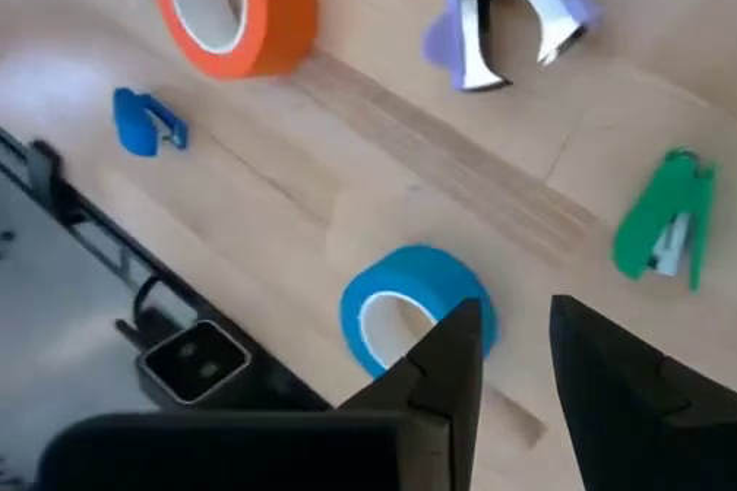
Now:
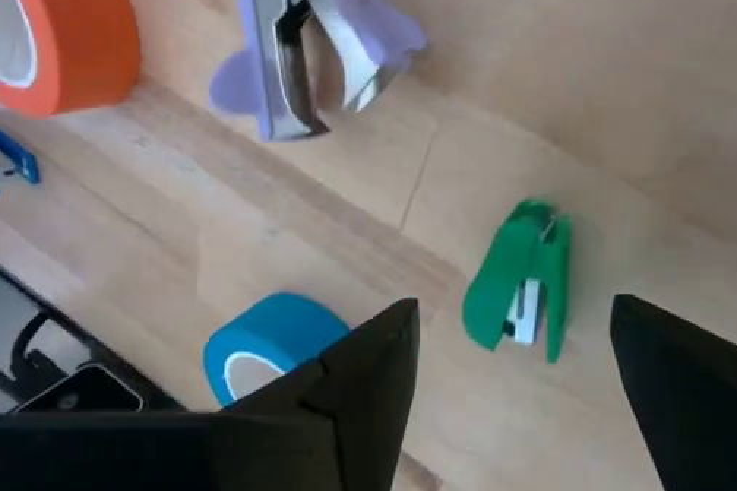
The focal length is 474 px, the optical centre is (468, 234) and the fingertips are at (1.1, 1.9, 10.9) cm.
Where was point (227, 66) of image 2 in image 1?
[435, 25]
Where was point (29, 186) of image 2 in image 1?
[177, 152]
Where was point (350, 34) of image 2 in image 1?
out of view
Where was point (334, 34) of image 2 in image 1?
out of view
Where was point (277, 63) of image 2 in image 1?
[474, 25]
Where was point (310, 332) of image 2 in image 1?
[447, 275]
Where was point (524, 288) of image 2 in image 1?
[673, 222]
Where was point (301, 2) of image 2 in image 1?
out of view
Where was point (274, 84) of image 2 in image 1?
[470, 42]
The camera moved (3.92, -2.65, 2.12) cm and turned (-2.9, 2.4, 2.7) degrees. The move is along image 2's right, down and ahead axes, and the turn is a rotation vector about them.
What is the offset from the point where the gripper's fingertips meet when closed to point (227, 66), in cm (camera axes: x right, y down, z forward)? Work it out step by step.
Same point in image 1: (435, 25)
Lens distortion: small
With the camera's turn undone = (435, 25) rotated by (2.9, -2.4, -2.7) degrees = (403, -3)
Disparity in x = 403 - 227 = 176 px
Pixels from centre = 403 - 468 = -65 px
Depth = (focal length * move right - pixels from centre * move ahead) / disparity = (474 * 3.92 - (-65) * 2.12) / 176 = (1858.08 - (-137.8)) / 176 = 1995.88 / 176 = 11.3 cm
Right of the camera = (x - centre x) * depth / focal length = (227 - 468) * 11.3 / 474 = -5.7 cm
Down from the camera = (y - centre y) * depth / focal length = (66 - 234) * 11.3 / 474 = -4.0 cm
From the fingertips = (right, down, depth) - fingertips = (-5.7, -4.0, 11.3) - (1.1, 1.9, 10.9) = (-6.8, -5.9, 0.4) cm
Between the fingers? no
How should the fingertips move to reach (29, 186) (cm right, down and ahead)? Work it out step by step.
Same point in image 1: (177, 152)
Lens distortion: small
With the camera's turn undone = (177, 152) rotated by (2.9, -2.4, -2.7) degrees = (142, 139)
Disparity in x = 142 - 29 = 113 px
Pixels from centre = 142 - 468 = -326 px
Depth = (focal length * move right - pixels from centre * move ahead) / disparity = (474 * 3.92 - (-326) * 2.12) / 113 = (1858.08 - (-691.12)) / 113 = 2549.2 / 113 = 22.6 cm
Right of the camera ~ -21.2 cm
Down from the camera ~ -2.3 cm
From the fingertips = (right, down, depth) - fingertips = (-21.2, -2.3, 22.6) - (1.1, 1.9, 10.9) = (-22.3, -4.2, 11.7) cm
Between the fingers? no
